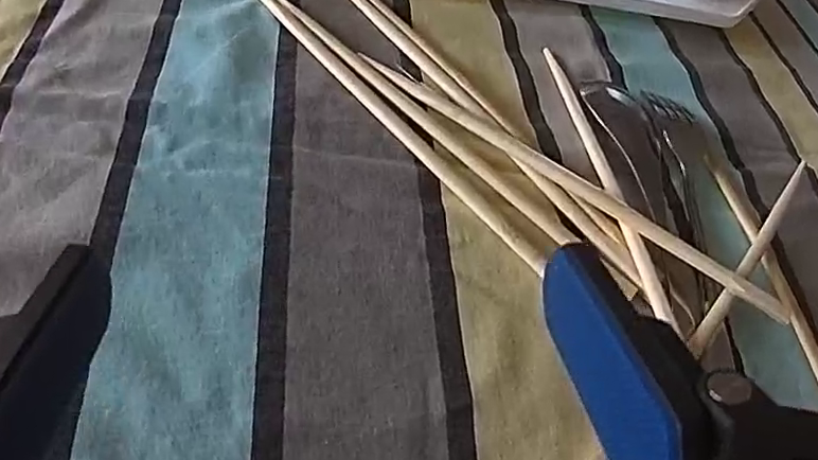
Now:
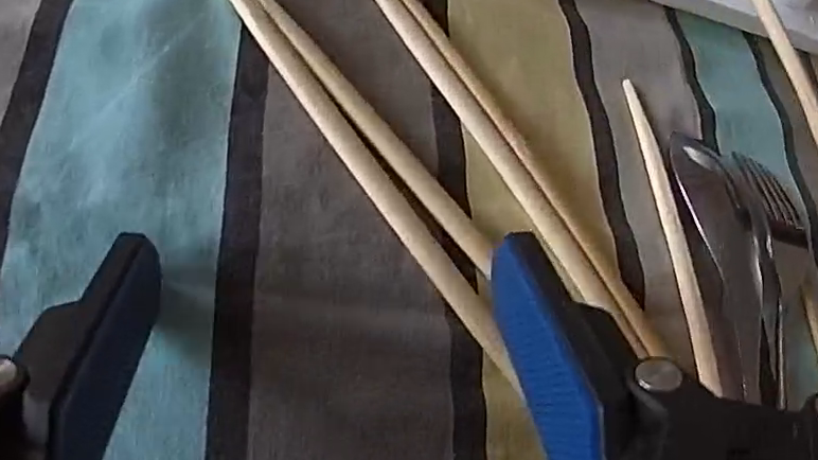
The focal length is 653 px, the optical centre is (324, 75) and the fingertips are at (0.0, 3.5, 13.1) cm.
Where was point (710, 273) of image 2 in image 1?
[619, 155]
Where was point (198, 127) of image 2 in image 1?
[256, 72]
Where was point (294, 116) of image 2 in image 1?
[313, 66]
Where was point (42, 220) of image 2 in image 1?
[168, 113]
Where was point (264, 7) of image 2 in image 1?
[293, 13]
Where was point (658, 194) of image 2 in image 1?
[571, 110]
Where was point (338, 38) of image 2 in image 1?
[340, 29]
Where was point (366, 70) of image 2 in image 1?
[358, 44]
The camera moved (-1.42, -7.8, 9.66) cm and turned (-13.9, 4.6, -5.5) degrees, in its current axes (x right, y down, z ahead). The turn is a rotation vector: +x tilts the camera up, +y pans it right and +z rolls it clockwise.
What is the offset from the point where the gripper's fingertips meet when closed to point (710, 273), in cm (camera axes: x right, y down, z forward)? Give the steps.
In image 1: (619, 155)
Lens distortion: too large to triangulate
Estimated depth ≈ 15.9 cm
Right of the camera ≈ 11.2 cm
Down from the camera ≈ 5.8 cm
Offset = (right, down, depth) − fingertips = (11.2, 5.8, 15.9) − (0.0, 3.5, 13.1) = (11.2, 2.3, 2.8) cm
Between the fingers? no
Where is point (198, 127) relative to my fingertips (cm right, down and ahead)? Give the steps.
In image 1: (256, 72)
Lens distortion: small
Without the rotation = (256, 72) rotated by (13.9, -4.6, 5.5) degrees = (208, -100)
Parallax in y = -100 − 127 = -227 px
Pixels from centre = -100 − 75 = -175 px
Depth = (focal length × move down − pixels from centre × move ahead) ÷ parallax = (653 × (-7.8) − (-175) × 9.66) ÷ (-227) = (-5093.4 − (-1690.5)) ÷ (-227) = -3402.9 ÷ (-227) = 15.0 cm
Right of the camera = (x − centre x) × depth ÷ focal length = (198 − 324) × 15.0 ÷ 653 = -2.9 cm
Down from the camera = (y − centre y) × depth ÷ focal length = (127 − 75) × 15.0 ÷ 653 = 1.2 cm
Offset = (right, down, depth) − fingertips = (-2.9, 1.2, 15.0) − (0.0, 3.5, 13.1) = (-2.9, -2.3, 1.9) cm
Between the fingers? no
